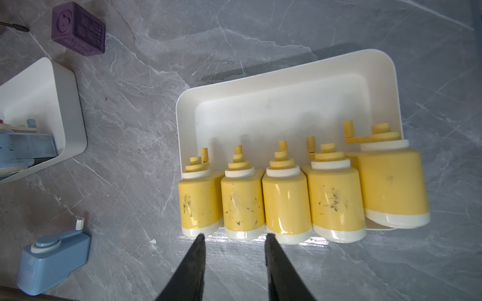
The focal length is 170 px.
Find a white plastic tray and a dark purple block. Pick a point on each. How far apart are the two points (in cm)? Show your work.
White plastic tray: pixel (295, 102), depth ≈ 24.4 cm
Dark purple block: pixel (77, 29), depth ≈ 30.1 cm
Gap across the image ≈ 39.3 cm
Depth gap = 30.1 − 24.4 = 5.7 cm
Straight-line distance = √(gap across the image² + depth gap²) = √(39.3² + 5.7²) = 39.7 cm
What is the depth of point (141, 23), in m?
0.322
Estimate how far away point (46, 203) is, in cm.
38.4
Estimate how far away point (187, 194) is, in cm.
19.1
